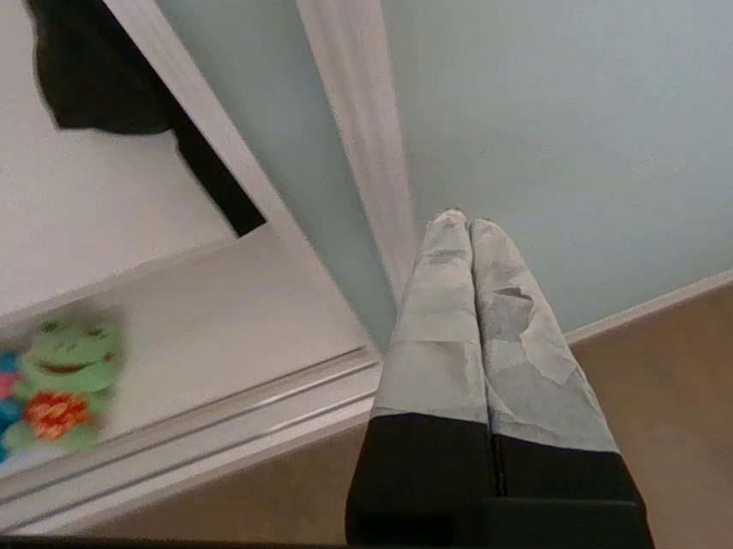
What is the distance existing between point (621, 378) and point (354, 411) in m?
0.469

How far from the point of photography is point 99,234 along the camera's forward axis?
0.451m

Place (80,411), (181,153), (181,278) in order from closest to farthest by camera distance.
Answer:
(181,153) → (80,411) → (181,278)

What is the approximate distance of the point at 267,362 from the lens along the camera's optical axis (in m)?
0.913

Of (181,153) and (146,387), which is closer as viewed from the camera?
(181,153)

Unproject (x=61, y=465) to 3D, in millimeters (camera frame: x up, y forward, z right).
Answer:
(-297, 894, -471)

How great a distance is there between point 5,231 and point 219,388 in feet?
1.638

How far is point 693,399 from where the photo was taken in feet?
2.950

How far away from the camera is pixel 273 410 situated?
893 mm

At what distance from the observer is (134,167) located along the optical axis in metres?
0.470

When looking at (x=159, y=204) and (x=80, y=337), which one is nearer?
(x=159, y=204)

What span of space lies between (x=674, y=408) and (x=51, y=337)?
1.008m

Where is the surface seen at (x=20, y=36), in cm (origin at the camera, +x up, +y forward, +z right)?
(22.4, 53.5, -32.4)

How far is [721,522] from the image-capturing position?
32.23 inches

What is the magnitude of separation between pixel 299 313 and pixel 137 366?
275 millimetres

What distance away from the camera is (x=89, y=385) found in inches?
34.15

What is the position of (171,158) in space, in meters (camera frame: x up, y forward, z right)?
(0.097, 0.470, -0.161)

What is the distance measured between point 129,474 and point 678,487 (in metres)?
0.872

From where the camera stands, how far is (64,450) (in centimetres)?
90.2

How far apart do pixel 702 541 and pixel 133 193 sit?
0.890m

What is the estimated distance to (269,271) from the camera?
3.166 ft

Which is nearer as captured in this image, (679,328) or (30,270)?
(30,270)

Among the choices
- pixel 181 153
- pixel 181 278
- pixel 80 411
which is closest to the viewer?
pixel 181 153
